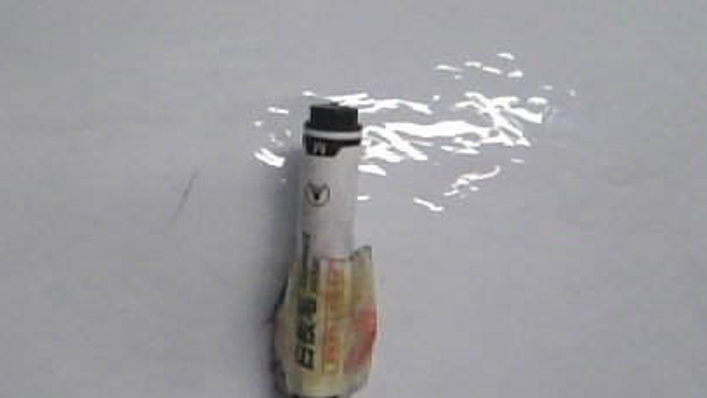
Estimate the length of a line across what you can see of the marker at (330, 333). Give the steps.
Real span ≈ 2.7 cm
Edge pixels: (277, 333), (374, 333)
Span in the image = 374 - 277 = 97 px
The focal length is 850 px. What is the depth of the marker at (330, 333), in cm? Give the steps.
Depth = focal length × real span / span in the image = 850 × 2.7 / 97 = 23.7 cm
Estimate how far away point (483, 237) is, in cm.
25.2
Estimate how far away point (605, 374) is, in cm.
26.7
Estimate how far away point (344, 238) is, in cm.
21.7
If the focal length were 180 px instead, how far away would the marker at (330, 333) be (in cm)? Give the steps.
Depth = focal length × real span / span in the image = 180 × 2.7 / 97 = 5.0 cm
